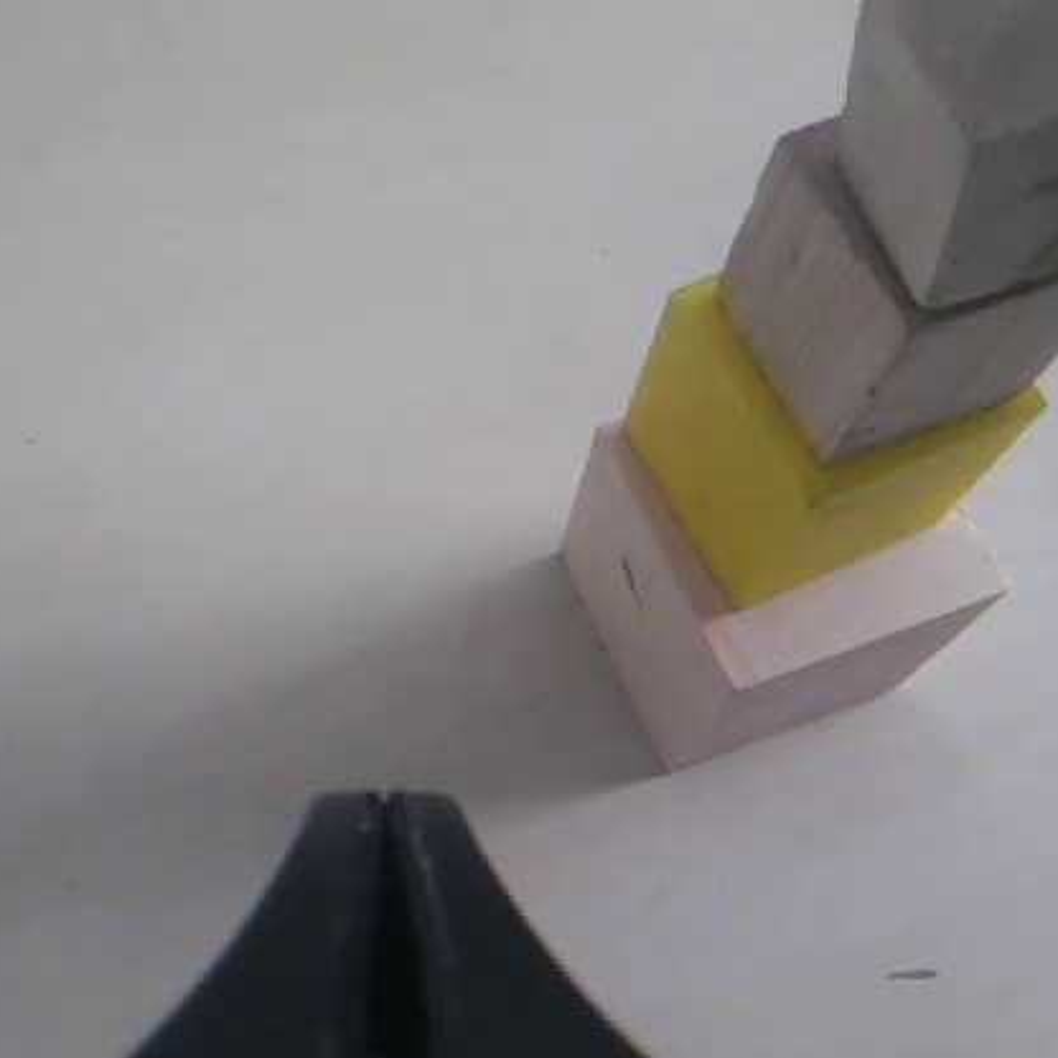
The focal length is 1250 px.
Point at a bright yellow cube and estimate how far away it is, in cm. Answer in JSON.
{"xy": [779, 520], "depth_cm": 27.9}
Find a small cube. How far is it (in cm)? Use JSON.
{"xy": [718, 675], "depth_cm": 31.7}
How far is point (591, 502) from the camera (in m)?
0.365
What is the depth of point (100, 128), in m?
0.493
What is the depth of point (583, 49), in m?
0.512
